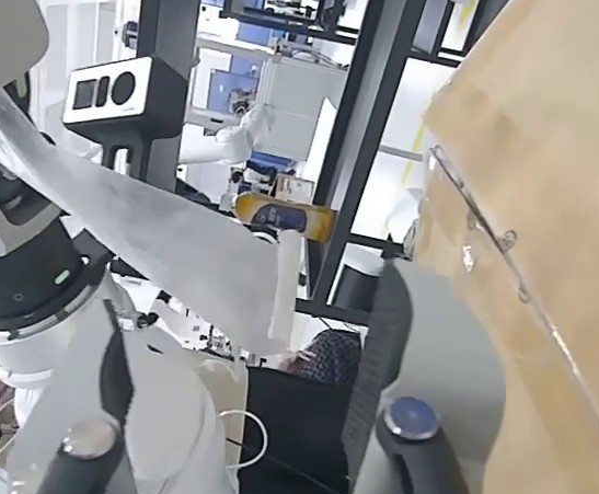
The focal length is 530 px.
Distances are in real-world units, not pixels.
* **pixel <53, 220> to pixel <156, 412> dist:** 0.127m
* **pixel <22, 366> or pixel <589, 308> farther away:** pixel <22, 366>
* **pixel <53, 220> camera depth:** 0.235m
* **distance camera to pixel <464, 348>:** 0.091m
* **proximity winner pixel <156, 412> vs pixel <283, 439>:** pixel <156, 412>
